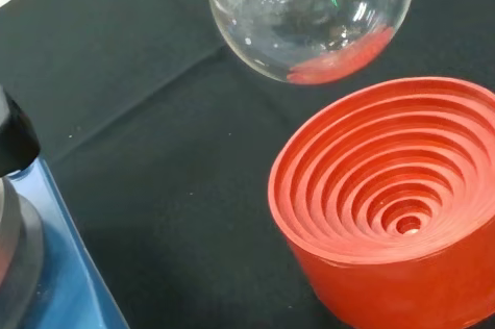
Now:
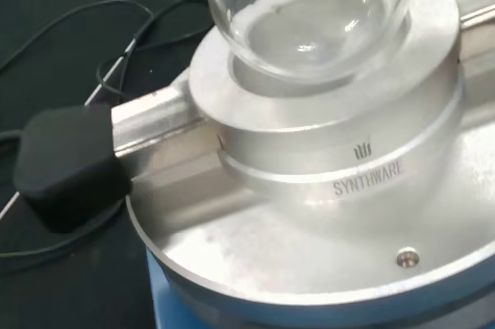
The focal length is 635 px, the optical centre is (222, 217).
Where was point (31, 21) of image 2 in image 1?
out of view
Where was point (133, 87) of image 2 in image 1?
out of view
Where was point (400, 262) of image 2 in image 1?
out of view
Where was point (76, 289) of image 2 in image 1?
out of view
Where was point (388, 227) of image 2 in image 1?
out of view
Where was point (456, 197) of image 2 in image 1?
out of view
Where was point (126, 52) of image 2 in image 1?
out of view
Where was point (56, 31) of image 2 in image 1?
out of view
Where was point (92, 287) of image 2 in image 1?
out of view
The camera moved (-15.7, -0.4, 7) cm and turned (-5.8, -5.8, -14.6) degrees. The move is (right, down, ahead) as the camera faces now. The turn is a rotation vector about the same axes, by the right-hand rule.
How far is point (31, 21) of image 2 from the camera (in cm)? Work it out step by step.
In image 1: out of view, so can't triangulate
Depth ≈ 54.7 cm
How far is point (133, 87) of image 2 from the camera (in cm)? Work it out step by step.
In image 1: out of view, so can't triangulate
Depth ≈ 42.4 cm
